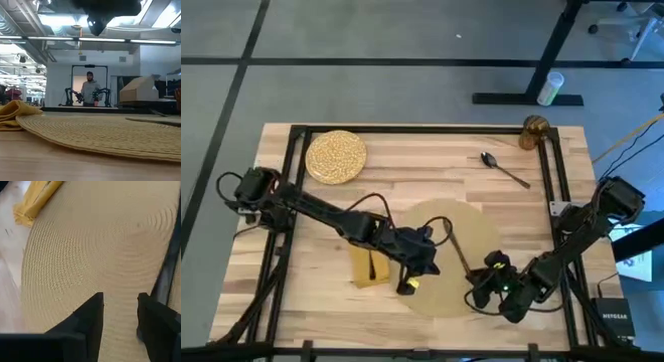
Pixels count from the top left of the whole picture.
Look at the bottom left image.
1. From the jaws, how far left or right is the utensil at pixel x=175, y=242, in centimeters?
Right 5.3cm
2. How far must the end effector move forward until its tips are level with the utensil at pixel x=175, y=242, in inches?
2.1in
